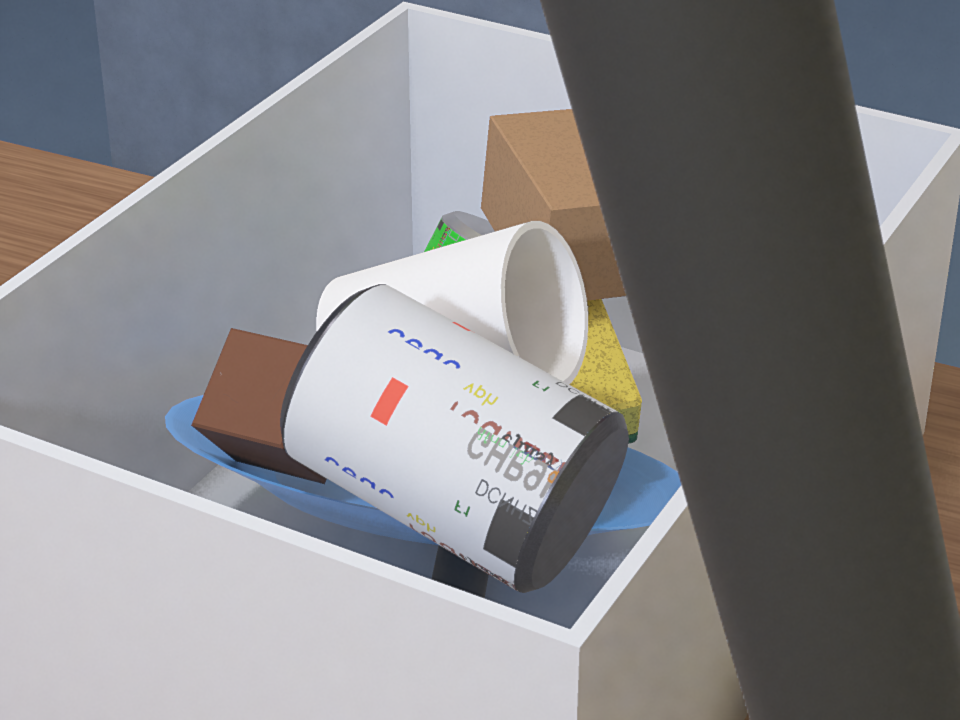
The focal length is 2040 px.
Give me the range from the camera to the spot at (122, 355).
89.9 centimeters.
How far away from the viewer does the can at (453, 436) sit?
71.2 centimeters.
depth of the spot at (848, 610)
44.8 centimeters.
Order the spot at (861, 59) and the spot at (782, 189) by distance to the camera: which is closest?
The spot at (782, 189).
